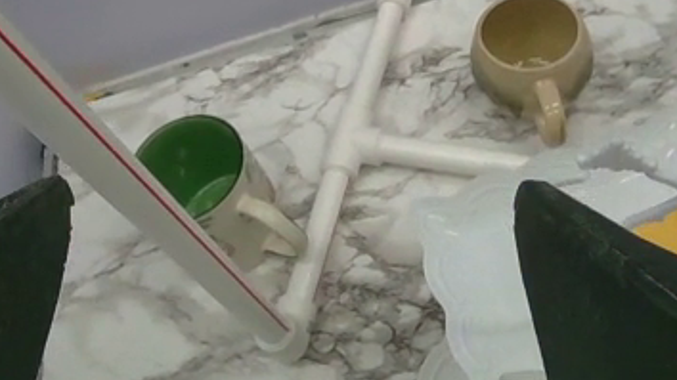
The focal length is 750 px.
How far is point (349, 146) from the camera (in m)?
0.674
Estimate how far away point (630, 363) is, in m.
0.094
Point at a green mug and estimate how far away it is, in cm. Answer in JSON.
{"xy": [196, 167], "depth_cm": 65.6}
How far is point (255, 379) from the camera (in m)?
0.607
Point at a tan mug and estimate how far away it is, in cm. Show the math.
Location: (530, 42)
Edge pixels: (472, 36), (583, 83)
Span in the image = √((583 - 472)² + (83 - 36)²) = 121 px
True span ≈ 9.8 cm
Depth = focal length × true span / span in the image = 750 × 9.8 / 121 = 60.7 cm
